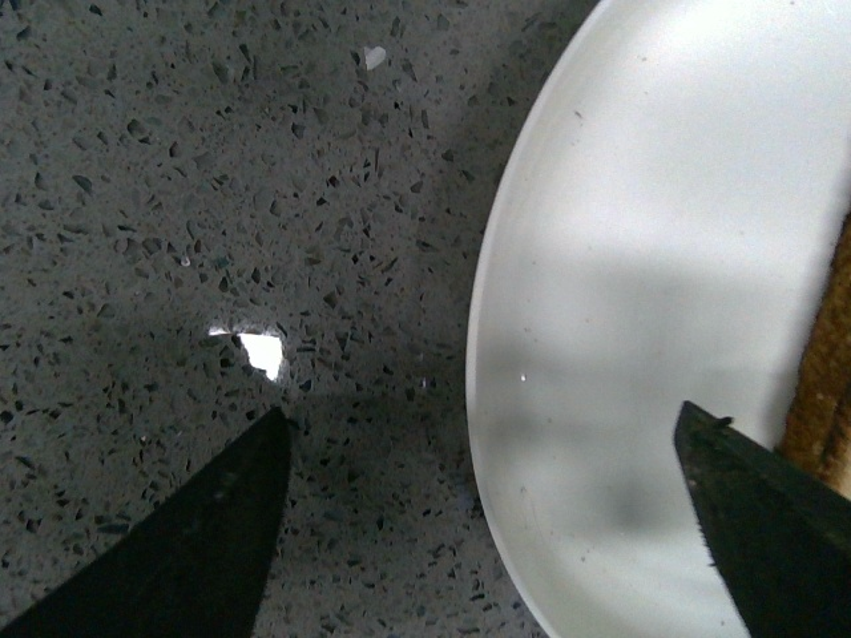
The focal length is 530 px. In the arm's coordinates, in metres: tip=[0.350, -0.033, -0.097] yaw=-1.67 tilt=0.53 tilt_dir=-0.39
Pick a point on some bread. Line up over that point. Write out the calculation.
Bread: at (817, 437)
Going straight down, the gripper lands at: (478, 423)
Gap right in the image ≈ 0.074 m
Gap up in the image ≈ -0.004 m
Image right, in the arm's axes = (cos(yaw), sin(yaw)) = (cos(-1.67), sin(-1.67)) = (-0.099, -0.995)
Image up, in the arm's axes = (-sin(yaw), cos(yaw)) = (0.995, -0.099)
Move = gap right × image right + gap up × image up = 0.074 × (-0.099, -0.995) + (-0.004) × (0.995, -0.099) = (-0.011, -0.073) m
New position = tip + move = (0.350, -0.033) + (-0.011, -0.073) = (0.339, -0.106) m
Distance to move = √((-0.011)² + (-0.073)²) = 0.074 m
Lined up before the move (within 0.02 m)? 0.074 ≥ 0.02, so no
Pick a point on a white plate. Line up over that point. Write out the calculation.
White plate: at (669, 209)
Going straight down, the gripper lands at: (478, 423)
Gap right in the image ≈ 0.040 m
Gap up in the image ≈ 0.043 m
Image right, in the arm's axes = (cos(yaw), sin(yaw)) = (cos(-1.67), sin(-1.67)) = (-0.099, -0.995)
Image up, in the arm's axes = (-sin(yaw), cos(yaw)) = (0.995, -0.099)
Move = gap right × image right + gap up × image up = 0.040 × (-0.099, -0.995) + 0.043 × (0.995, -0.099) = (0.039, -0.044) m
New position = tip + move = (0.350, -0.033) + (0.039, -0.044) = (0.389, -0.077) m
Distance to move = √(0.039² + (-0.044)²) = 0.059 m
Lined up before the move (within 0.02 m)? 0.059 ≥ 0.02, so no
